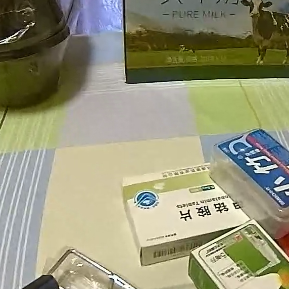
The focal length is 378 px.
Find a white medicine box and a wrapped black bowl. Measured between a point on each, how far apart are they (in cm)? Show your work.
White medicine box: pixel (181, 215), depth ≈ 27.9 cm
Wrapped black bowl: pixel (15, 28), depth ≈ 32.0 cm
Difference across the image ≈ 23.9 cm
Depth difference = 32.0 − 27.9 = 4.1 cm
Straight-line distance = √(difference across the image² + depth difference²) = √(23.9² + 4.1²) = 24.2 cm
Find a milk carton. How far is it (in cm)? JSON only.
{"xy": [232, 2], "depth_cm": 39.2}
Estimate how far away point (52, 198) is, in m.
0.316
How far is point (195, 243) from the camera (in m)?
0.274
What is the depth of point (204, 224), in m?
0.274
